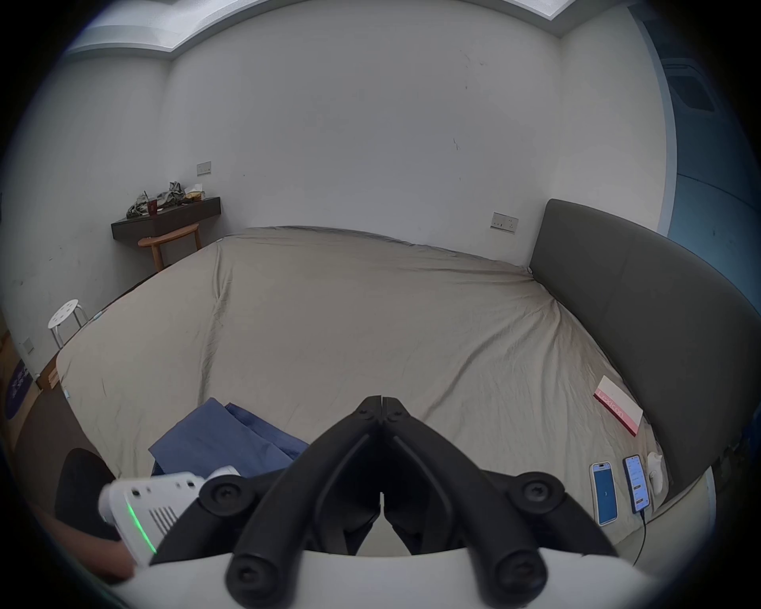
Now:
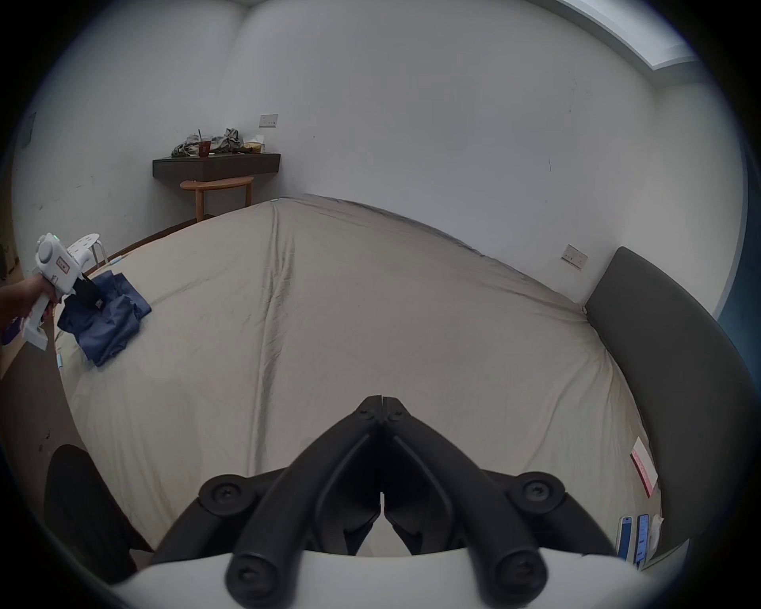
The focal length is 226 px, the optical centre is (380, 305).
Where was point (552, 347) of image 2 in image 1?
[475, 308]
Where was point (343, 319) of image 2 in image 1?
[262, 321]
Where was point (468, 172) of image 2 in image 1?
[380, 173]
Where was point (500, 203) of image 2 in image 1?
[416, 193]
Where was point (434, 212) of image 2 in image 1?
[359, 217]
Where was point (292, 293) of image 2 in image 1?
[227, 311]
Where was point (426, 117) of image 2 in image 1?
[334, 134]
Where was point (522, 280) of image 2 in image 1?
[453, 257]
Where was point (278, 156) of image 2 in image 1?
[218, 199]
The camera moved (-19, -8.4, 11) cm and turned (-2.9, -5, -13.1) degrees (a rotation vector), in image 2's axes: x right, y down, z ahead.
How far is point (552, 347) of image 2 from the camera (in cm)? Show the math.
Same point in image 1: (475, 308)
Lens distortion: too large to triangulate
Estimated depth ≈ 61.2 cm
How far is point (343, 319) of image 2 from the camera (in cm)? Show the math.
Same point in image 1: (262, 321)
Lens distortion: too large to triangulate
Estimated depth ≈ 48.0 cm
